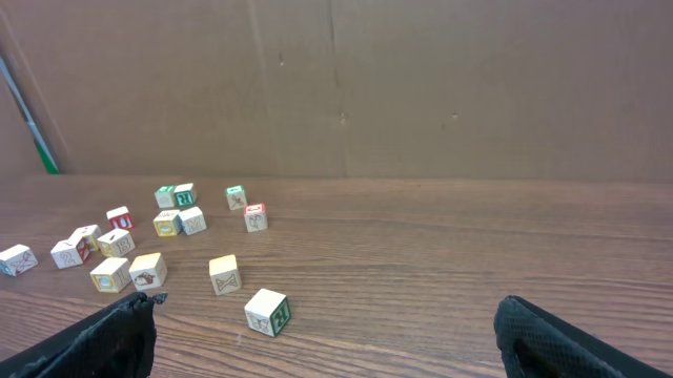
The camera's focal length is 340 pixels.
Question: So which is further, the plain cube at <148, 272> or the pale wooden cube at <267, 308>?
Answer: The plain cube is deeper.

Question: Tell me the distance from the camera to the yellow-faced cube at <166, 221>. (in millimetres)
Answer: Roughly 511 mm from the viewpoint.

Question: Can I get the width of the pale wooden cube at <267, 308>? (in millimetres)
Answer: That'd be about 43 mm.

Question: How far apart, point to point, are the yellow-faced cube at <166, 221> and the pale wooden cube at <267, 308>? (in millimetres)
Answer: It's about 277 mm.

